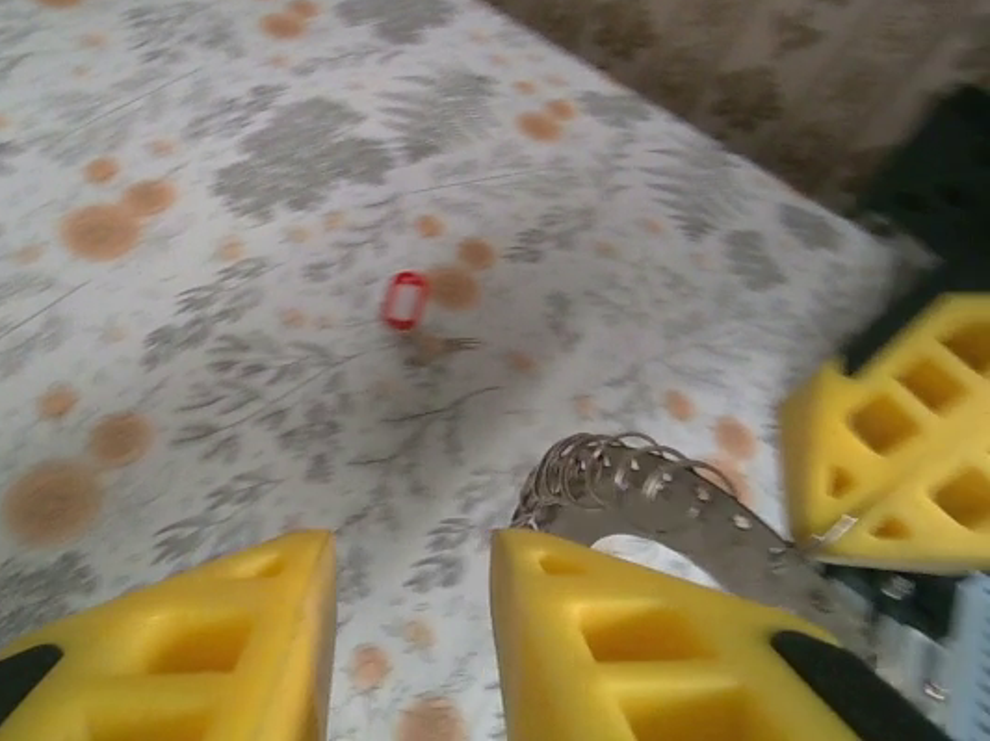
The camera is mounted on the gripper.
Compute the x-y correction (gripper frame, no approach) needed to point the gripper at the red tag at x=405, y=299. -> left by 0.1 cm / down by 13.1 cm
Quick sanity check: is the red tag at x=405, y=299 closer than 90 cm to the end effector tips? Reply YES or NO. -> YES
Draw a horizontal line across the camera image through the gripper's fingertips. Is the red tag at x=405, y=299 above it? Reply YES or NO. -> YES
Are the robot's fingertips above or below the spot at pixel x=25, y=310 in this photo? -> below
